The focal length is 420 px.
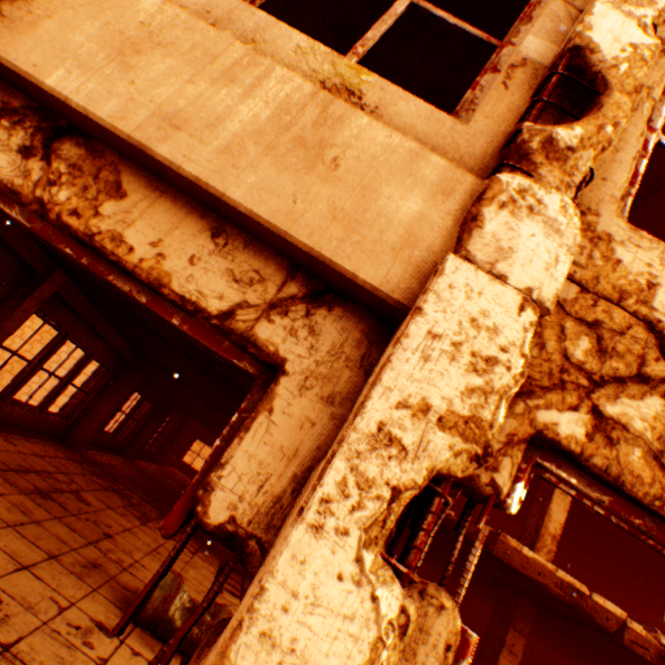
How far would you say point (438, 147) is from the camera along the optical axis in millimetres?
1839

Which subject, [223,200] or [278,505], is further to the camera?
[223,200]

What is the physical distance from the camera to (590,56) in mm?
1944

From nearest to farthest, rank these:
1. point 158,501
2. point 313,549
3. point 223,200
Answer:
point 313,549 < point 223,200 < point 158,501

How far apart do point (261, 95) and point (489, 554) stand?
695 cm

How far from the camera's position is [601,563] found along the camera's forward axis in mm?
14504

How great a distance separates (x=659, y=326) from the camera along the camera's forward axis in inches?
67.9

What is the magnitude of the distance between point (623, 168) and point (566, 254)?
0.86m

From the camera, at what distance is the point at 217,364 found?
5.71m

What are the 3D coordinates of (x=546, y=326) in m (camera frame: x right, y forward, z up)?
(0.82, 1.64, 0.03)

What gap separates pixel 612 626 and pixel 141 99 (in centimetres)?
828

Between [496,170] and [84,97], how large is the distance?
1610 millimetres

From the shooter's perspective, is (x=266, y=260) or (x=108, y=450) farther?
(x=108, y=450)

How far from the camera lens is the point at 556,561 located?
16.0 metres

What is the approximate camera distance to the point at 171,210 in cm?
153

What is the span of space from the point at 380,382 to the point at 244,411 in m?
0.48

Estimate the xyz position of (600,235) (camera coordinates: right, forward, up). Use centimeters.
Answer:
(114, 182, 42)

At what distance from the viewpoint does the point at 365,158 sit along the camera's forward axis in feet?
5.22

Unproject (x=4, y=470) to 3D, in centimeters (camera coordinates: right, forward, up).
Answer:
(-454, 563, -189)

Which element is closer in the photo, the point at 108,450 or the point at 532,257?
the point at 532,257

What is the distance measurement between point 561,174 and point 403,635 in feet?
5.52

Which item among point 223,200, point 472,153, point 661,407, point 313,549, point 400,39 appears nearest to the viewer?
point 313,549

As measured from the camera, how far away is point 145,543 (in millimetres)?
6803
